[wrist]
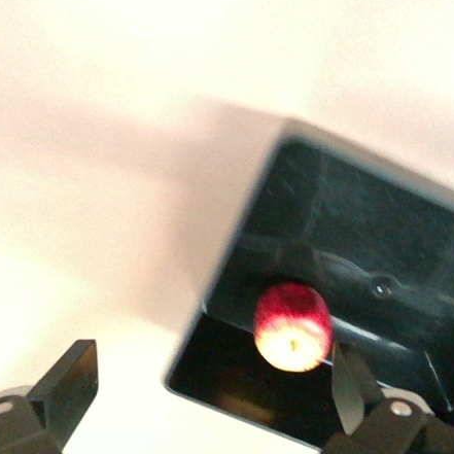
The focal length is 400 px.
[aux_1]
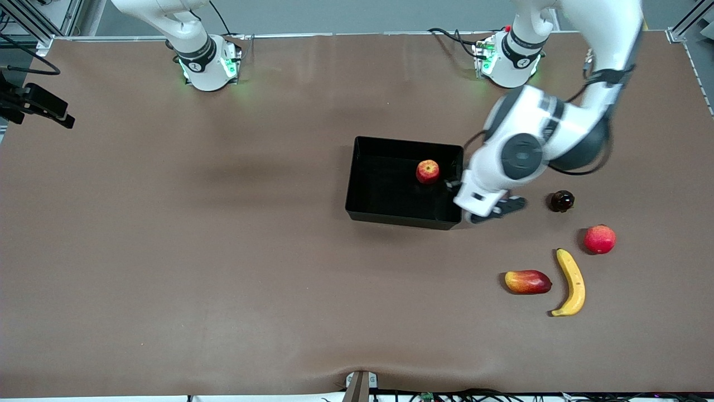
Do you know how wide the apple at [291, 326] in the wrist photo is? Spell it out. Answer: Sixty-eight millimetres.
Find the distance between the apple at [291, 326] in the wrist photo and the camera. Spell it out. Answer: Three hundred thirty-seven millimetres.
